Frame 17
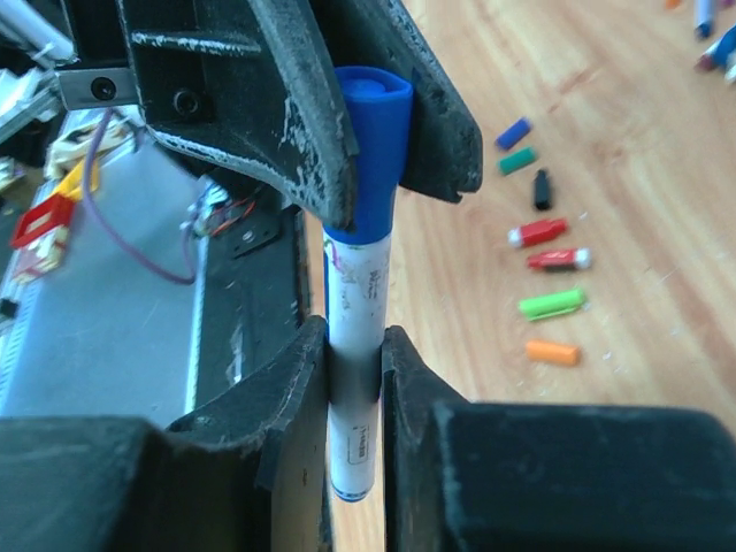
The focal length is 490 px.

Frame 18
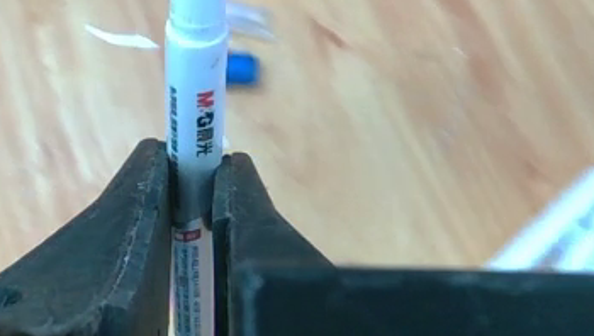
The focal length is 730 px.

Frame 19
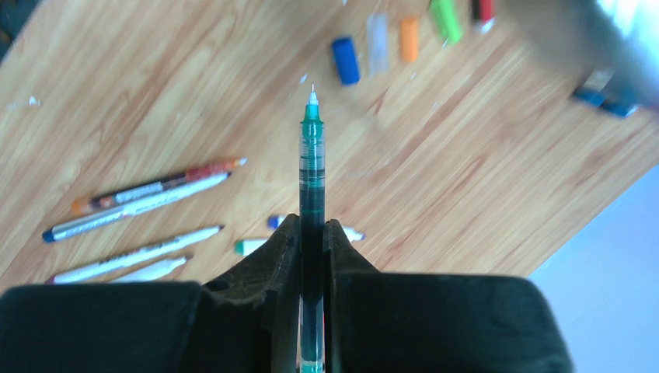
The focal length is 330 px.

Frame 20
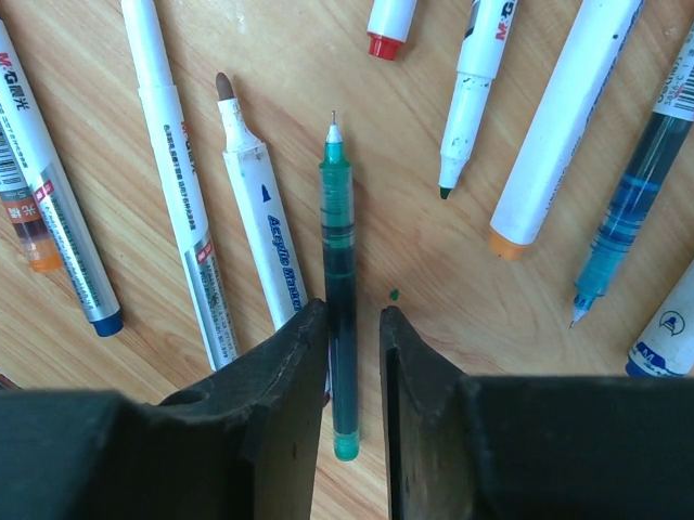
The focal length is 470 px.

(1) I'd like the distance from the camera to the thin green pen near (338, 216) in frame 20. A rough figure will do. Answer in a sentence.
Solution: The thin green pen near (338, 216) in frame 20 has a depth from the camera of 13 centimeters.
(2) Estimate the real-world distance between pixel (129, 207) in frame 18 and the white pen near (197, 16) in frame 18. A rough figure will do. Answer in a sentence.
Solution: Taking depth into account, pixel (129, 207) in frame 18 and the white pen near (197, 16) in frame 18 are 3 centimeters apart.
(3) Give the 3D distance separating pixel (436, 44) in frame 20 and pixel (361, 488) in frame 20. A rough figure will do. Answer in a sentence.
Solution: Pixel (436, 44) in frame 20 and pixel (361, 488) in frame 20 are 17 centimeters apart.
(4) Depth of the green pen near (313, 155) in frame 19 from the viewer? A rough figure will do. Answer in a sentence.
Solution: The range from the camera to the green pen near (313, 155) in frame 19 is 12 centimeters.
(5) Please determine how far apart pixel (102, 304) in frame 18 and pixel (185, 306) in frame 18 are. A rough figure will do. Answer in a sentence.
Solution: As the crow flies, pixel (102, 304) in frame 18 to pixel (185, 306) in frame 18 is 7 centimeters.
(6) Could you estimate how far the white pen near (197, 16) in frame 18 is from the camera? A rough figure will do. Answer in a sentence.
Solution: By my estimate, the white pen near (197, 16) in frame 18 is 11 centimeters from the camera.
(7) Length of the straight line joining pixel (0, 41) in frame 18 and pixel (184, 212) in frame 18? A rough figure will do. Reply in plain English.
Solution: Straight-line distance, pixel (0, 41) in frame 18 to pixel (184, 212) in frame 18: 26 centimeters.
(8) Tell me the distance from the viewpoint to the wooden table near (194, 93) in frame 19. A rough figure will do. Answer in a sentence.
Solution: The camera is separated from the wooden table near (194, 93) in frame 19 by 22 centimeters.
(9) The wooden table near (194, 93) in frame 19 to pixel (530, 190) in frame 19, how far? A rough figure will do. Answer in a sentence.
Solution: The distance separating the wooden table near (194, 93) in frame 19 and pixel (530, 190) in frame 19 is roughly 43 centimeters.
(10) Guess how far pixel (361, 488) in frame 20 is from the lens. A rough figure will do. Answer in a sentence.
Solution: The camera is separated from pixel (361, 488) in frame 20 by 19 centimeters.
